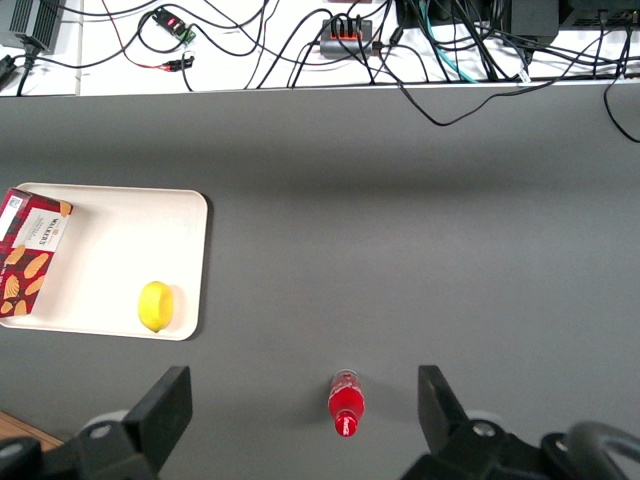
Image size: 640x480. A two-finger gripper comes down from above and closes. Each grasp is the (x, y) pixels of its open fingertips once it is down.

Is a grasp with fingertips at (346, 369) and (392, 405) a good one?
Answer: No

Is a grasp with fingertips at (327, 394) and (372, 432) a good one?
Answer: Yes

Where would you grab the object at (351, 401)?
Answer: [[326, 411], [367, 410]]

